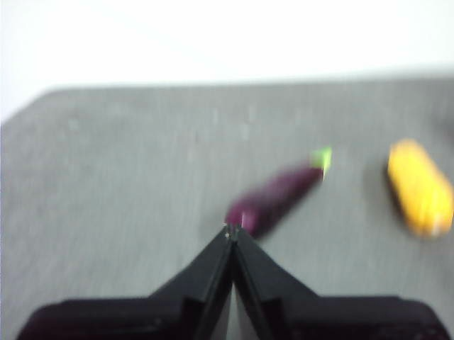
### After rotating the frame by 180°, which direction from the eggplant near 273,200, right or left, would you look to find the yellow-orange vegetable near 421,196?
left

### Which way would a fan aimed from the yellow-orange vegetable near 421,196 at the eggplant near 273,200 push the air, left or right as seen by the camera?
left

